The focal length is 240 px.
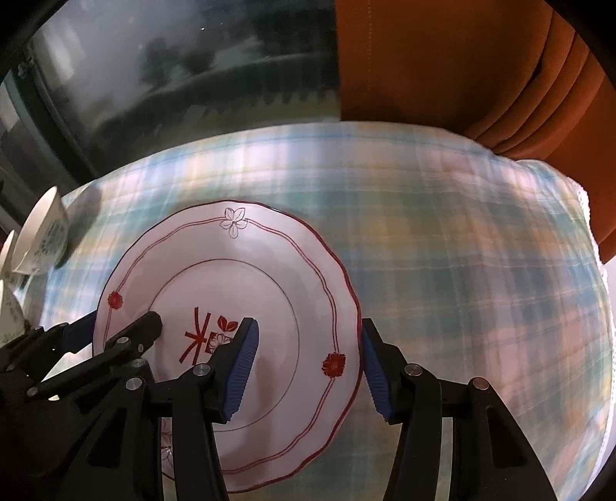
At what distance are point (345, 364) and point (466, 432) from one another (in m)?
0.060

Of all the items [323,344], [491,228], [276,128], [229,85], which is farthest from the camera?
[229,85]

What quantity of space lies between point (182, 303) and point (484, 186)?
0.282 m

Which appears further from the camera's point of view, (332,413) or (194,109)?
(194,109)

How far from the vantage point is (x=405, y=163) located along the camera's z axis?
19.0 cm

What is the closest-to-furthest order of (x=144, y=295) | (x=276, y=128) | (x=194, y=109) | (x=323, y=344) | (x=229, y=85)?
(x=323, y=344) → (x=144, y=295) → (x=276, y=128) → (x=229, y=85) → (x=194, y=109)

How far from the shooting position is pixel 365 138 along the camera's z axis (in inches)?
7.81

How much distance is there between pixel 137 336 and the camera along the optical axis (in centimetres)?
10.5

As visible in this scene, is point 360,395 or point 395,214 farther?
point 395,214

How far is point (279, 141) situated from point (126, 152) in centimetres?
47.9

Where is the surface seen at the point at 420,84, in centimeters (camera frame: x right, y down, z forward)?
(11.8, -18.3, 17.0)

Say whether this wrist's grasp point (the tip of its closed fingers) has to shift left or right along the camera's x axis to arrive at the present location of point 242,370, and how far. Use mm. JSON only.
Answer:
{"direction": "left", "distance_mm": 26}

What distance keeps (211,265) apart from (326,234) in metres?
0.082

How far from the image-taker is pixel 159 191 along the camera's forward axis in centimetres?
20.8

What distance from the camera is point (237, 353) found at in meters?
0.084

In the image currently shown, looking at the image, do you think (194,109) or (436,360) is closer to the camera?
(436,360)

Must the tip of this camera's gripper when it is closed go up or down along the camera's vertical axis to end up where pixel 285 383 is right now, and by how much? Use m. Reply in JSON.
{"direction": "down", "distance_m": 0.027}

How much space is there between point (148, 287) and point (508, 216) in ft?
1.025

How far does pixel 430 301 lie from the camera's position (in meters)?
0.139

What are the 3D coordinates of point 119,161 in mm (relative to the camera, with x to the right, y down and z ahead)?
(-473, -261, 421)

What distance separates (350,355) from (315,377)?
2.1 cm

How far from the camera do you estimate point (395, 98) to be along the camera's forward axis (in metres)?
0.199

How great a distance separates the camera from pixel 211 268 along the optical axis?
14.7 cm

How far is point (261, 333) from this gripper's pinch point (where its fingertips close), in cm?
2.7

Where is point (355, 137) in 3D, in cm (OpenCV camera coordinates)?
(4.7, -12.1, 20.0)

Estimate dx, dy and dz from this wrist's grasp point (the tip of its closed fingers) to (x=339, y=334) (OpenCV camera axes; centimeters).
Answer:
(1.4, -0.4, -2.5)

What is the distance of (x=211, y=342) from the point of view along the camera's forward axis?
0.132 m
